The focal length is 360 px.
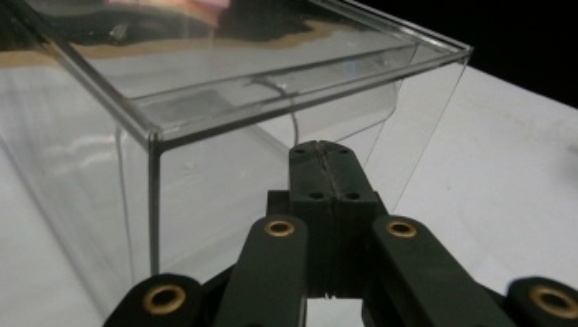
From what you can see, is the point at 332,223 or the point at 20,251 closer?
the point at 332,223

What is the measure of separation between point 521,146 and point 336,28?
0.882 ft

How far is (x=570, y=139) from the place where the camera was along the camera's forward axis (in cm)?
40.6

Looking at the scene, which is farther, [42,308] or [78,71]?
[42,308]

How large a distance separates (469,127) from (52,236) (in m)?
0.372

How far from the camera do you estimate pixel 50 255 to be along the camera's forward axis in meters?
0.161

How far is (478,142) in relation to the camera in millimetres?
349

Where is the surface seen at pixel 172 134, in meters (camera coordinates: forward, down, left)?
(0.060, -0.005, 0.020)

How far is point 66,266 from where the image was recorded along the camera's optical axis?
0.159 meters

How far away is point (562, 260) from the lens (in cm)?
23.5

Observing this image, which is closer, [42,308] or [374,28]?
[42,308]

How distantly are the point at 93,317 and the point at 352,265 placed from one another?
0.119 metres

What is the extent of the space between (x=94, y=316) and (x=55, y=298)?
19 mm

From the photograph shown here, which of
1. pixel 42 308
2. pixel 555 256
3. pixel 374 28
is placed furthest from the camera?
pixel 555 256

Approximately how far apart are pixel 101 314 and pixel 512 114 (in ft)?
1.527

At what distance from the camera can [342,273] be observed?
82 millimetres

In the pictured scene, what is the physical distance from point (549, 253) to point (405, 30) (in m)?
0.179

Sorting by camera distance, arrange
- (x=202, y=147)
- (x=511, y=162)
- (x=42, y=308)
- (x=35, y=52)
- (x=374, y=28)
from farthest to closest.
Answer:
(x=511, y=162) → (x=374, y=28) → (x=42, y=308) → (x=35, y=52) → (x=202, y=147)

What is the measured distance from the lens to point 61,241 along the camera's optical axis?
165 millimetres

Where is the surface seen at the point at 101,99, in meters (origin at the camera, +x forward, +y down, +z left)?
(0.070, -0.013, 0.037)

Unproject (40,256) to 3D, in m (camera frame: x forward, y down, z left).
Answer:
(0.160, 0.042, 0.112)

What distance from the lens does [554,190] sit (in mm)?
305

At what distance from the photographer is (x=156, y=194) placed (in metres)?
0.064
